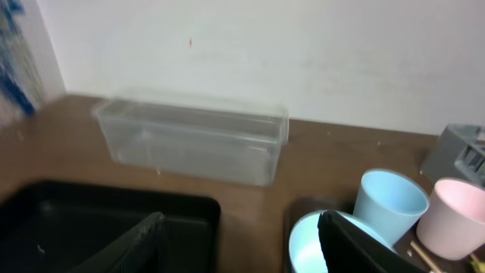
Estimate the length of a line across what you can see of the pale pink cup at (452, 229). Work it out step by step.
Actual span ≈ 10.4 cm
Endpoints: (441, 257), (472, 185)
Apparent span = √((472 - 441)² + (257 - 185)²) = 78 px
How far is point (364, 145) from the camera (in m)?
0.561
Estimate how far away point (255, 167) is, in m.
0.401
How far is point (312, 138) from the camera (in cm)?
57.5
